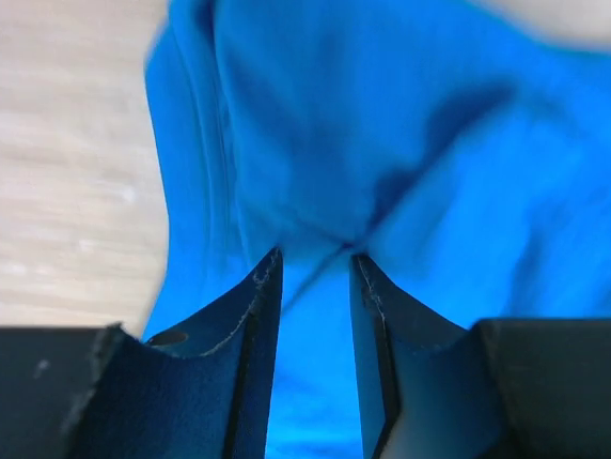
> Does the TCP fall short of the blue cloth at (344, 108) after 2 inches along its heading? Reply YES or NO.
NO
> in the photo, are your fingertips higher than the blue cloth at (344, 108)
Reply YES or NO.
NO
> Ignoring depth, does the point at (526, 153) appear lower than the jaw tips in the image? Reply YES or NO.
NO
